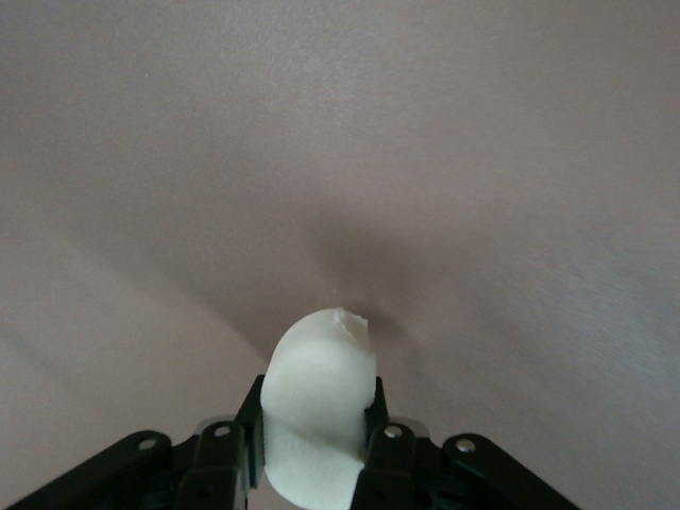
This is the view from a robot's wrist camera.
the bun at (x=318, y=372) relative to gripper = Right: 0.003 m, then up: 0.030 m, then back: 0.032 m.
